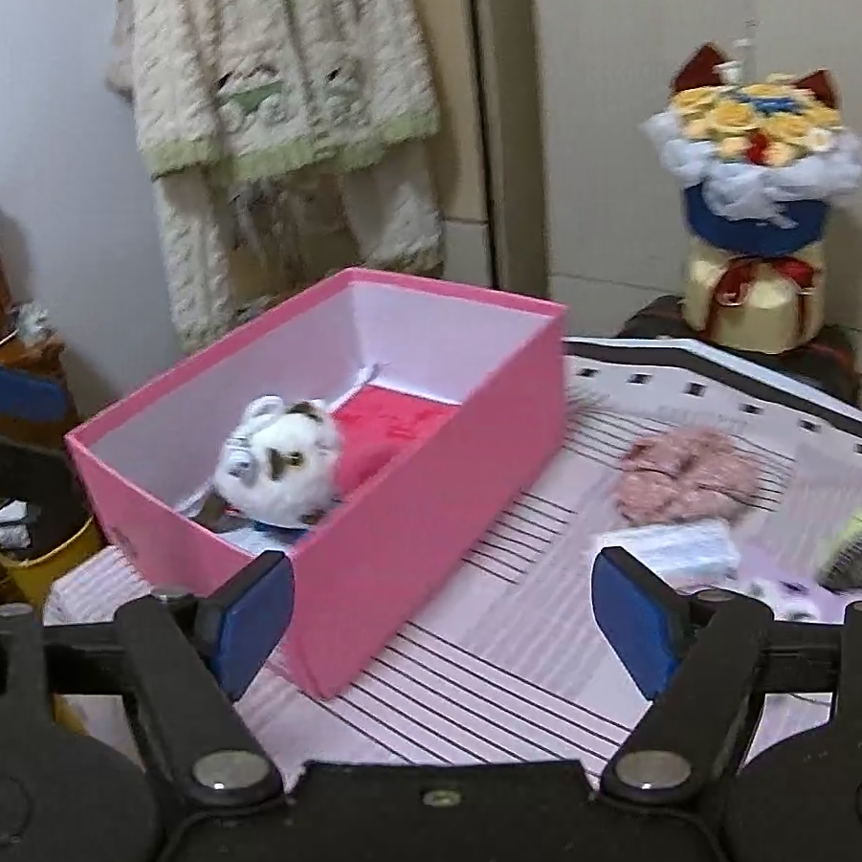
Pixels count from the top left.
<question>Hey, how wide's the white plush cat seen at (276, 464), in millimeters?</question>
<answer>73</answer>
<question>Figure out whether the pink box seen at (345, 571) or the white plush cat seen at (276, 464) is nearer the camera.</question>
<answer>pink box</answer>
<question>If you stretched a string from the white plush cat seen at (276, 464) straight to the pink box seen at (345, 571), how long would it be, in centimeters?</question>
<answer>10</answer>
